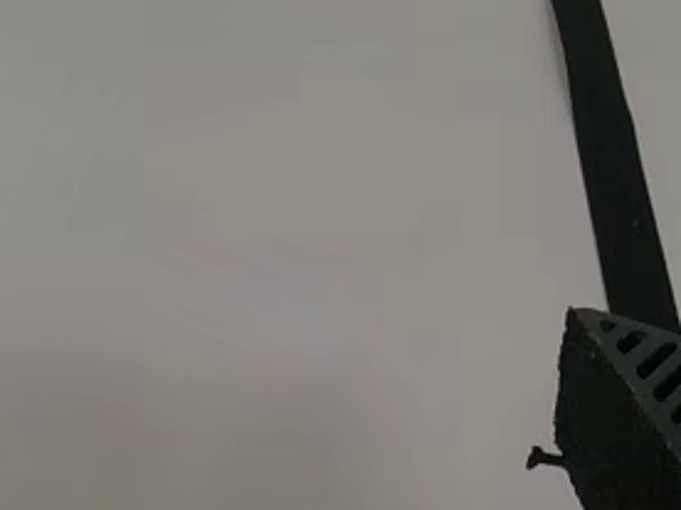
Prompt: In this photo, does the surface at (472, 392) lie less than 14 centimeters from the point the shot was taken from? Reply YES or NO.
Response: NO.

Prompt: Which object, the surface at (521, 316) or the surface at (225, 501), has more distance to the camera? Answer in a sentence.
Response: The surface at (521, 316) is the more distant one.

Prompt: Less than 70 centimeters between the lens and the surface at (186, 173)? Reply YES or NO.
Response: YES.

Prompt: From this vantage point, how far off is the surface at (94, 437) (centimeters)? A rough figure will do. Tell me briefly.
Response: Estimated at 31 centimeters.

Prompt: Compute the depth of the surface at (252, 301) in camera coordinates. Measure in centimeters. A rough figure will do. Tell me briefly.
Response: Estimated at 35 centimeters.

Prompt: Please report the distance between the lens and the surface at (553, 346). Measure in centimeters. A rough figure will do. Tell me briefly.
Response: About 34 centimeters.

